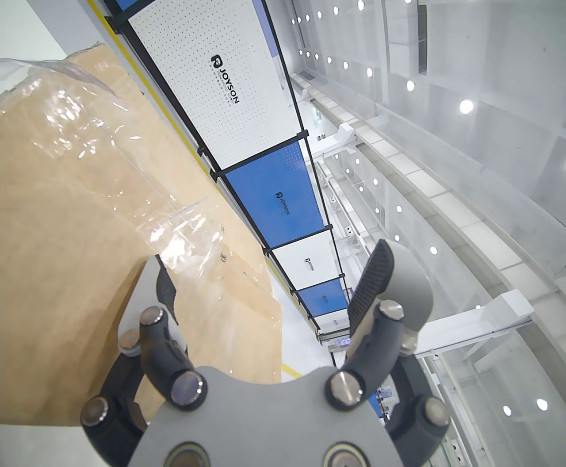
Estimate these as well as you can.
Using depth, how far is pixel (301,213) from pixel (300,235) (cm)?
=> 44 cm.
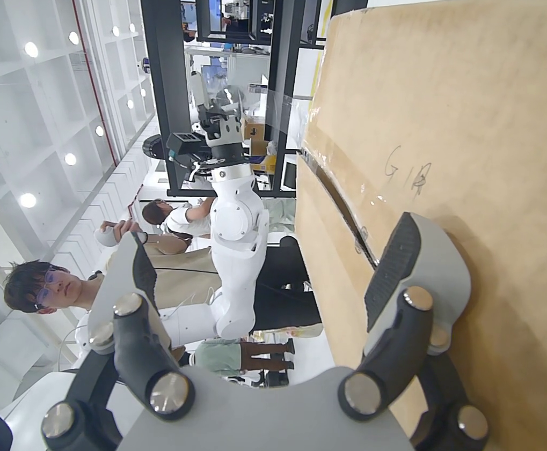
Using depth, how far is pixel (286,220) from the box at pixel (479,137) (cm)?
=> 163 cm.
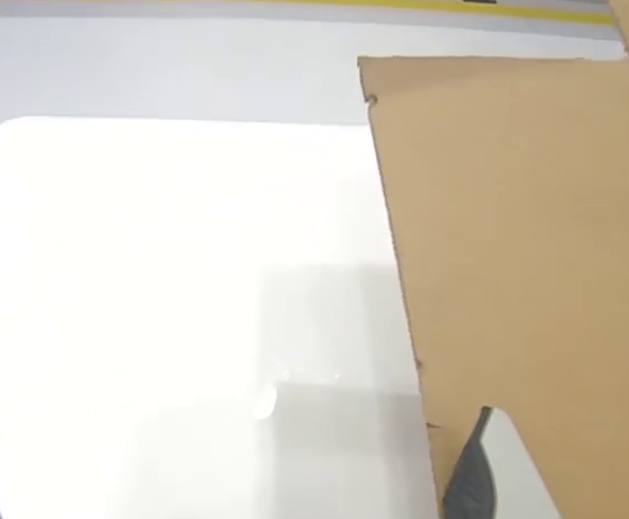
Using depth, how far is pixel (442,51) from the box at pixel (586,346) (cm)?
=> 210 cm.
